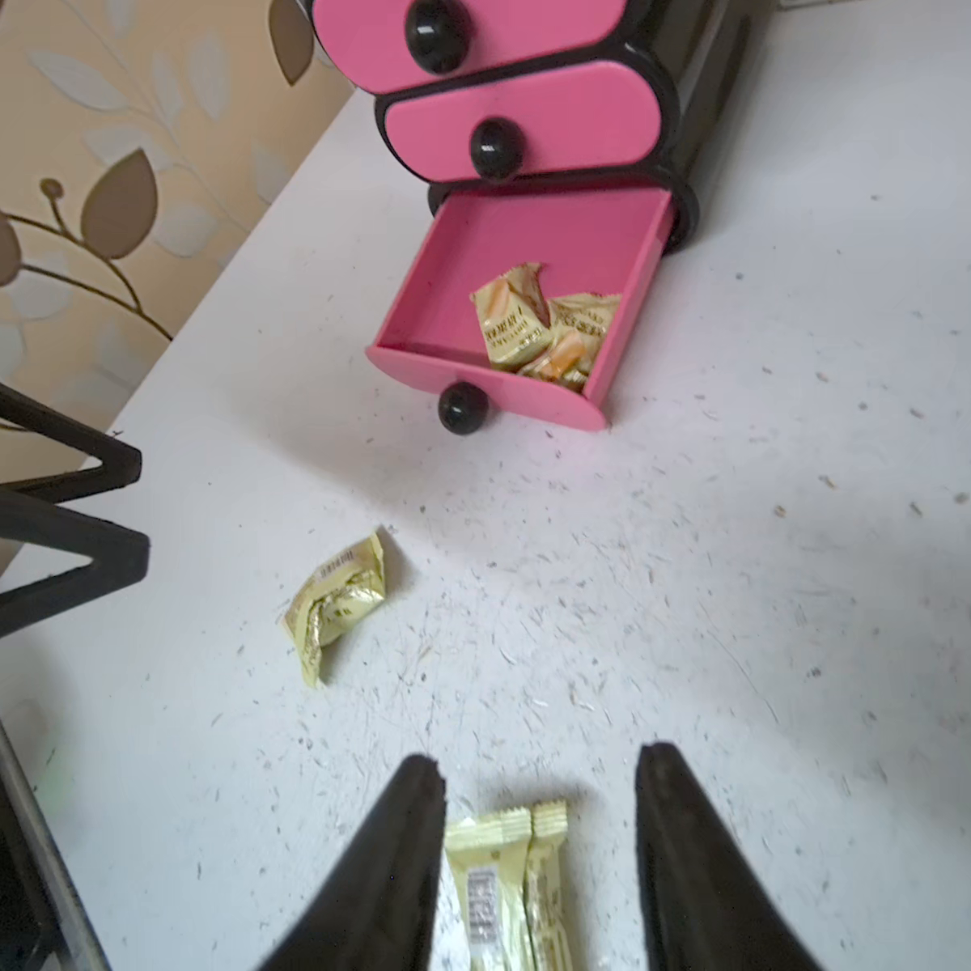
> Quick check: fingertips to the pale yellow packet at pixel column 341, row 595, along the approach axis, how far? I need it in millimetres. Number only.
186
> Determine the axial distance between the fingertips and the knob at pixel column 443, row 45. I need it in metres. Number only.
0.269
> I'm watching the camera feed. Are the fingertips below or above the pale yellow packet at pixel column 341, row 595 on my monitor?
below
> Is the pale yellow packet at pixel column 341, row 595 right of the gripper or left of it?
left
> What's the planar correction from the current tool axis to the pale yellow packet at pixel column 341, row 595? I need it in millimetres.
109 to the left, then 108 down
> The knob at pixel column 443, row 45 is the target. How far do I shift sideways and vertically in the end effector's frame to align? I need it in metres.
0.045 to the left, then 0.146 up
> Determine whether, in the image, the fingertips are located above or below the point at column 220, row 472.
below
